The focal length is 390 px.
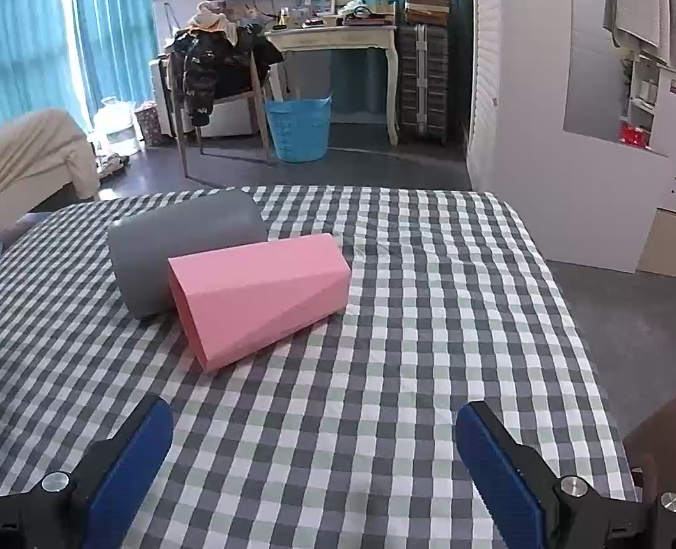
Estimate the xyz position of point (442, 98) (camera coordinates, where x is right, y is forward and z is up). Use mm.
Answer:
(595, 2016, 992)

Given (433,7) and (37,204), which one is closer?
(37,204)

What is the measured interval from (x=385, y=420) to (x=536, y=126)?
1.06 metres

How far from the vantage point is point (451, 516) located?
14.4 centimetres

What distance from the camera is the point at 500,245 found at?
32.0cm

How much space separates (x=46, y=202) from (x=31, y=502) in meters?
1.97

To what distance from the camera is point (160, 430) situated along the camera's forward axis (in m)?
0.10

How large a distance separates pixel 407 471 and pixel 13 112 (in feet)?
11.87

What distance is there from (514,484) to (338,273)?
16.8 centimetres

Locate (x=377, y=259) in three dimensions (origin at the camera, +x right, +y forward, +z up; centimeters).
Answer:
(3.1, 30.6, 1.2)

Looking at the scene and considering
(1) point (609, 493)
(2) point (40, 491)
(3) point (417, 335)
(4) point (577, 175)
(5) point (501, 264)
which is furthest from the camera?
(4) point (577, 175)

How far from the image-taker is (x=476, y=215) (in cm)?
36.3

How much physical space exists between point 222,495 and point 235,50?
1.83 m

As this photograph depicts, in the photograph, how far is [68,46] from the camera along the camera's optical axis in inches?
99.65

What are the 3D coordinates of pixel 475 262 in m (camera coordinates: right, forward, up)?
(0.109, 0.301, 0.010)

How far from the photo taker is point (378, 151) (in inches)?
83.18

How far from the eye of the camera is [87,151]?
4.669 feet

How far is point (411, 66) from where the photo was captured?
195.3 centimetres

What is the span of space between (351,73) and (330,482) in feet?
8.57

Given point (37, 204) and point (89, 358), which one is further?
point (37, 204)

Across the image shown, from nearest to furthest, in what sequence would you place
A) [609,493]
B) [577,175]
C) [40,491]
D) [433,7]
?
[40,491]
[609,493]
[577,175]
[433,7]

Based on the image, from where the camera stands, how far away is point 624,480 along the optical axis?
0.14 metres

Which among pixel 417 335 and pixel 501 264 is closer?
pixel 417 335
